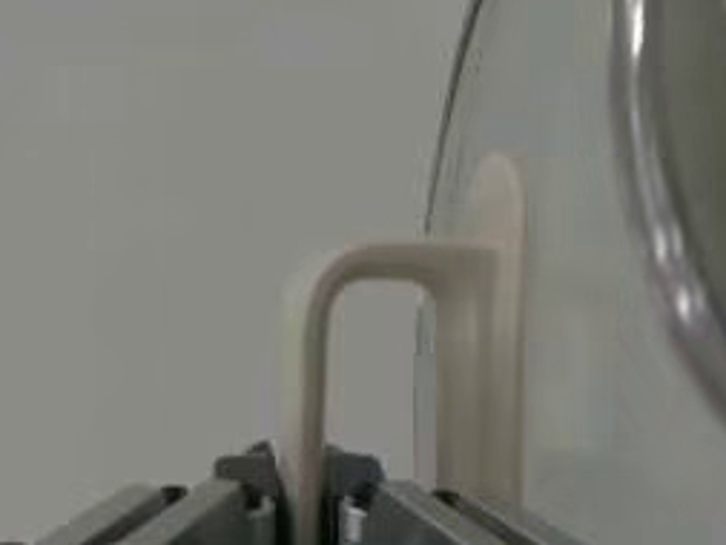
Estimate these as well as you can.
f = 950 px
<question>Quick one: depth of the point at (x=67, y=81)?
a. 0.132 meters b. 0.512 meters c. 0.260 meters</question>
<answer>b</answer>
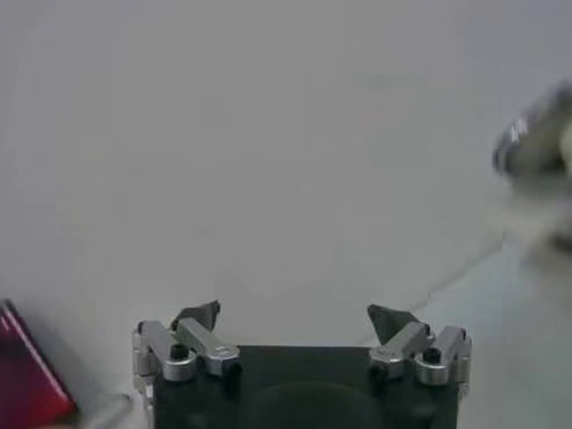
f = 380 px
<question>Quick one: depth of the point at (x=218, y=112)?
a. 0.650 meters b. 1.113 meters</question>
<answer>a</answer>
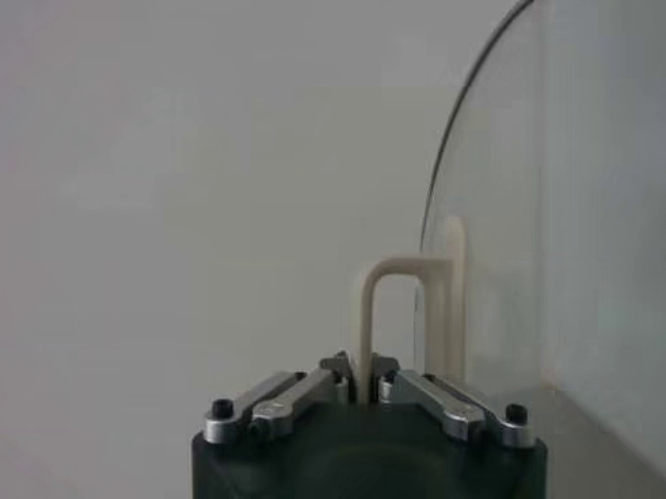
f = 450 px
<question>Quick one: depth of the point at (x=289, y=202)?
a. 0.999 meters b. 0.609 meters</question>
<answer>b</answer>
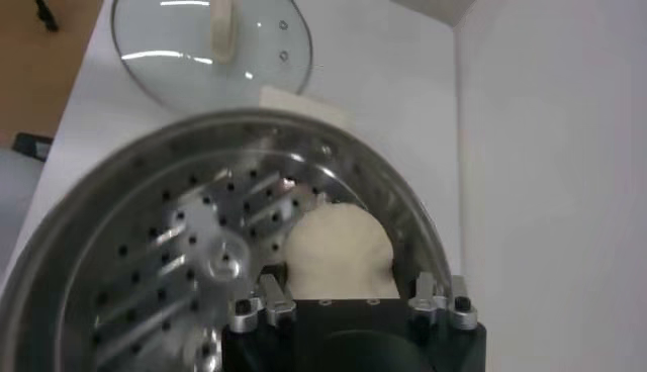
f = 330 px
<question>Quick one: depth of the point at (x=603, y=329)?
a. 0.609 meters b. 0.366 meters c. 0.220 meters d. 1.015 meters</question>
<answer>b</answer>
